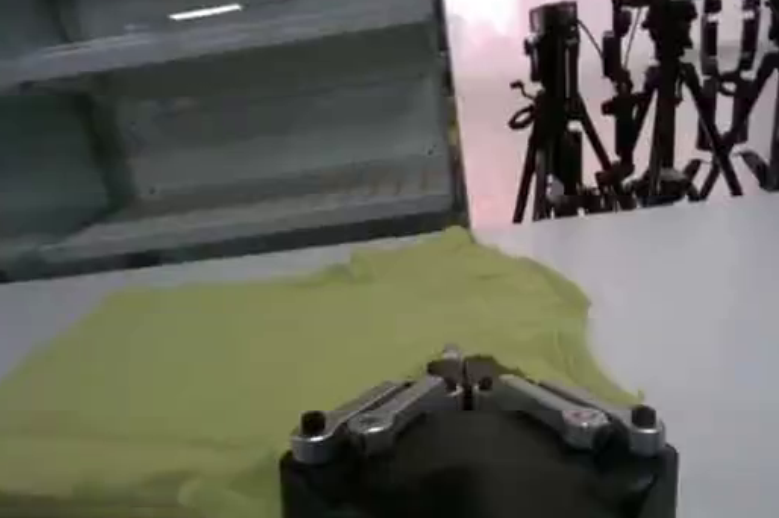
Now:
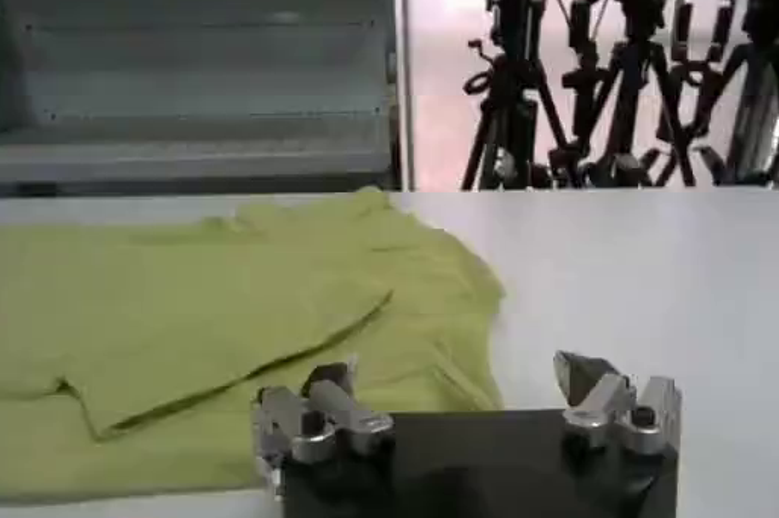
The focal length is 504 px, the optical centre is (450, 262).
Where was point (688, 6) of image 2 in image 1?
[713, 24]
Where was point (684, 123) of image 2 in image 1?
[722, 131]
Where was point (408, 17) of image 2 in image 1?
[451, 67]
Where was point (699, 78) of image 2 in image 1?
[732, 87]
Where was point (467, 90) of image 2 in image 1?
[512, 125]
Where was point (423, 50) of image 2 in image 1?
[471, 95]
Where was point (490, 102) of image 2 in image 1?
[535, 135]
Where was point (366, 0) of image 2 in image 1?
[412, 58]
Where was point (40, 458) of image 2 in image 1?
[286, 446]
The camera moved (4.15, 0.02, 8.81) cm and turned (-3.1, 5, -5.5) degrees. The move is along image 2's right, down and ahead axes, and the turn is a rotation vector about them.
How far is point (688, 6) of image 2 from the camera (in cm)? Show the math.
Same point in image 1: (713, 24)
Lens distortion: small
Without the rotation = (713, 24) rotated by (3.1, -5, 5.5) degrees = (687, 25)
Disparity in y = 25 - 6 = 19 px
Pixels from centre = 25 - 262 = -237 px
Depth = (focal length * move down - pixels from centre * move ahead) / disparity = (504 * 0.02 - (-237) * 8.81) / 19 = (10.08 - (-2087.97)) / 19 = 2098.05 / 19 = 110.4 cm
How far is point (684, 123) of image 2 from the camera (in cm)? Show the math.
Same point in image 1: (722, 131)
Lens distortion: small
Without the rotation = (722, 131) rotated by (3.1, -5, 5.5) degrees = (683, 132)
Disparity in y = 132 - 123 = 9 px, too small to triangulate
Depth by eye ~ 125.4 cm
